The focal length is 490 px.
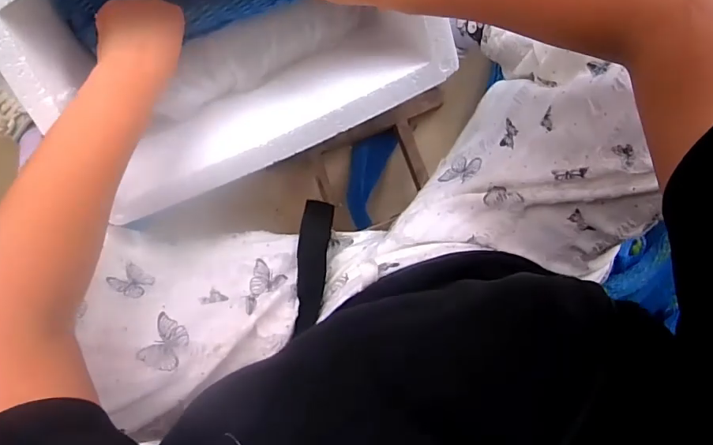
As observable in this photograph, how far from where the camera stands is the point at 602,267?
441 millimetres

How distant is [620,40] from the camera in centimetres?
18.6

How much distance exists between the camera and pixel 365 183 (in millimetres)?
705

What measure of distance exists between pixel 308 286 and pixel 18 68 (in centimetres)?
30.6

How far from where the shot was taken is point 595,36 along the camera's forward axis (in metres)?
0.195

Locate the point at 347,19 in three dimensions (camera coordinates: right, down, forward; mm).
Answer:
(-3, -189, 432)

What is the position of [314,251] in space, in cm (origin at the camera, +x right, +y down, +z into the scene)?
(-3.8, 2.7, 45.2)

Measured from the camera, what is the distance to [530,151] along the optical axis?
40.5cm

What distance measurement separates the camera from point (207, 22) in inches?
15.35

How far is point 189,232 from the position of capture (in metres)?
0.738

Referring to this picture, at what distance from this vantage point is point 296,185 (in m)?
0.715

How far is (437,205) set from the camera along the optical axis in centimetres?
44.9

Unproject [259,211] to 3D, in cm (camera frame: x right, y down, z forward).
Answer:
(-15.0, -1.6, 74.3)
